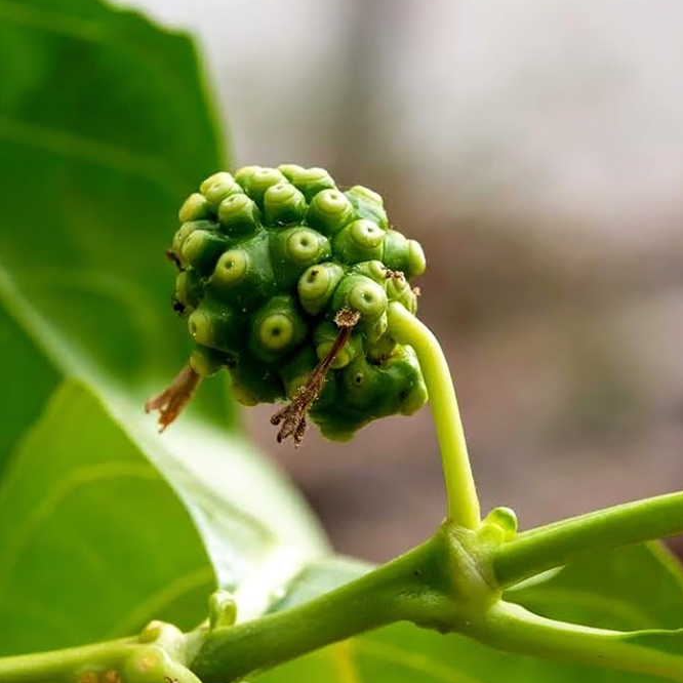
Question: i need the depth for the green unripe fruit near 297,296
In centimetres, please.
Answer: Around 20 cm.

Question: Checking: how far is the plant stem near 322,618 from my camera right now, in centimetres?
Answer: Around 19 cm.

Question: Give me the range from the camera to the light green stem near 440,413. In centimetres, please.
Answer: Around 19 cm.

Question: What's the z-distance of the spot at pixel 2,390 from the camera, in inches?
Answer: Around 12 in.

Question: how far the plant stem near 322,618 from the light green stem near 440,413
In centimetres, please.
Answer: Around 2 cm.

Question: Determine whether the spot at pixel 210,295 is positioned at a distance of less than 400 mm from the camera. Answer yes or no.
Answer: Yes.

